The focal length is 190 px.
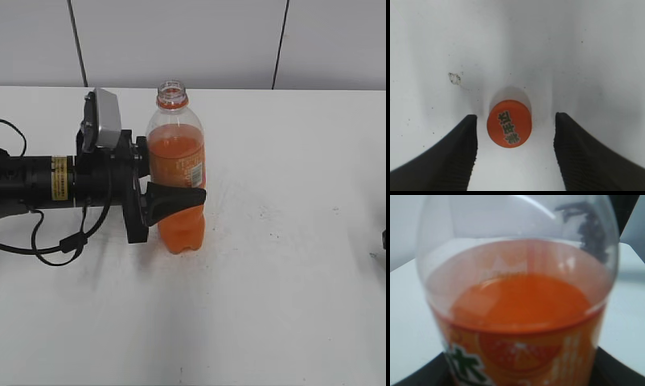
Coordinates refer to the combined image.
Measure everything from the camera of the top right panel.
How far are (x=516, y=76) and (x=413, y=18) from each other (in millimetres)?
72

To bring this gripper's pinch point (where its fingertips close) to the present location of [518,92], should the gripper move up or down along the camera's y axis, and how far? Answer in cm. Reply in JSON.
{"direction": "up", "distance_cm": 2.3}

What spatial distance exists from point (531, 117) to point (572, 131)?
0.033 m

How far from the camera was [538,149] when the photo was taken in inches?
5.26

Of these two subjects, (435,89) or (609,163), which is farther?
(435,89)

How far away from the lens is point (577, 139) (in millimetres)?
87

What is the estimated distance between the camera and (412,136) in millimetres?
136

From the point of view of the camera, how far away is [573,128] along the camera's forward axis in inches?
3.80

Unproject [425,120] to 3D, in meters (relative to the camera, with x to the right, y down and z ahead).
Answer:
(-0.062, 0.022, 0.133)

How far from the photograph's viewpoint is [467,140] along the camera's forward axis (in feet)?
0.322

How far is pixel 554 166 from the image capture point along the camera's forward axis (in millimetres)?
136

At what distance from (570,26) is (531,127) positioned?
0.065m

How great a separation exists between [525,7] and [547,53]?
29 millimetres

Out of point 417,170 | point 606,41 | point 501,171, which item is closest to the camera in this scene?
point 417,170

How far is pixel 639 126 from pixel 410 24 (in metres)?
0.158

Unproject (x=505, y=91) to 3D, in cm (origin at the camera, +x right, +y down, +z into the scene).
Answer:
(-0.8, 0.2, 12.6)

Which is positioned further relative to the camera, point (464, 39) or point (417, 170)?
point (464, 39)

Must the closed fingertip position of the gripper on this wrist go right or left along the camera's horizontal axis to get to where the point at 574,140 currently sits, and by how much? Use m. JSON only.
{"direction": "right", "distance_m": 0.026}

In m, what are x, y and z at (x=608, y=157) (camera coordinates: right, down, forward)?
(0.034, 0.026, 0.074)

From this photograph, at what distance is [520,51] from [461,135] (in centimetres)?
6.1

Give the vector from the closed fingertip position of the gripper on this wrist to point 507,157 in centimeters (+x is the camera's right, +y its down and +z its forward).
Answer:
(-0.7, 2.2, 1.5)

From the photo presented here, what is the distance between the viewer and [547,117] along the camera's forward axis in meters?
0.129

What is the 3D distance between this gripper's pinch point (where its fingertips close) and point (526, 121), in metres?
0.010

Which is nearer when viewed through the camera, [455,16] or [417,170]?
[417,170]

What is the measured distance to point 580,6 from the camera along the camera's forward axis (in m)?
0.114

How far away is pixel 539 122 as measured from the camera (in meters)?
0.130

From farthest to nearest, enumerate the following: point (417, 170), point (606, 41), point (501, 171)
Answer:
point (501, 171) > point (606, 41) > point (417, 170)
